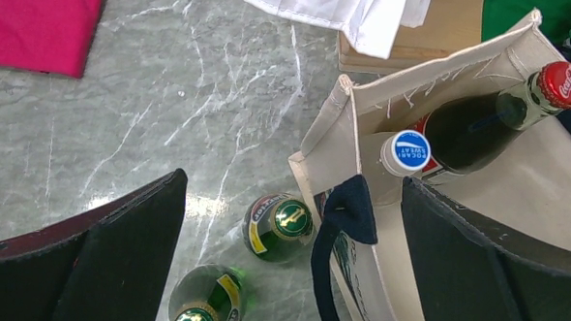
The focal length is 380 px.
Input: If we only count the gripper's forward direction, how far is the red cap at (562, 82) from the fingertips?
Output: Roughly 7.6 cm.
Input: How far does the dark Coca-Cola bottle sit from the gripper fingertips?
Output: Roughly 17.5 cm.
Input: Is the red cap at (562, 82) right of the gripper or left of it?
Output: Right.
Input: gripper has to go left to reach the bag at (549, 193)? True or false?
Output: False.
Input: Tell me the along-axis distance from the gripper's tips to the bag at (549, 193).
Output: Roughly 8.1 cm.
